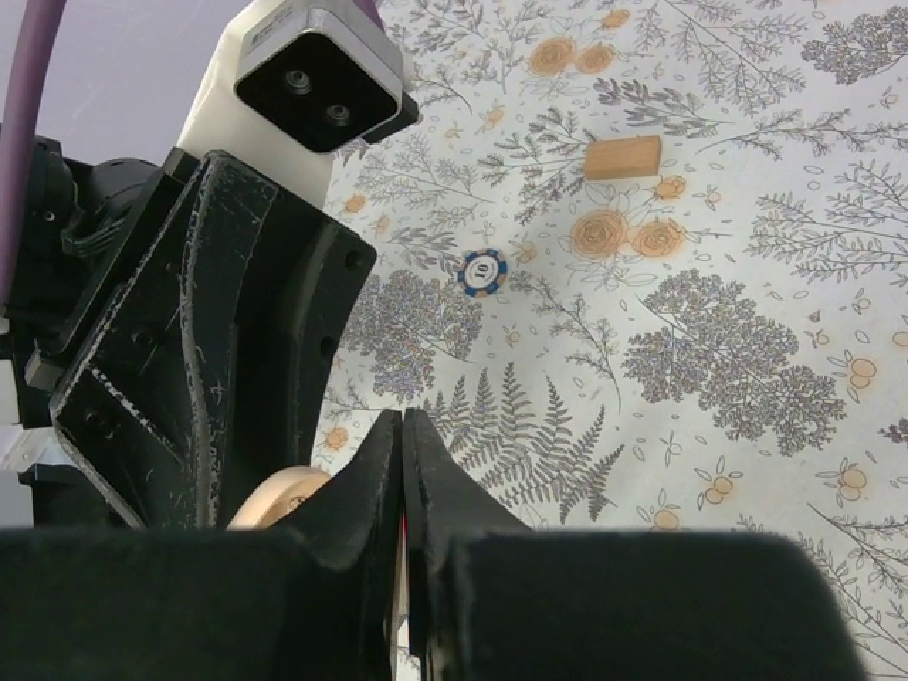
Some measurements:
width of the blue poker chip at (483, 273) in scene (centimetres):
4.0
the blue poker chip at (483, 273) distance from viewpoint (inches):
18.5
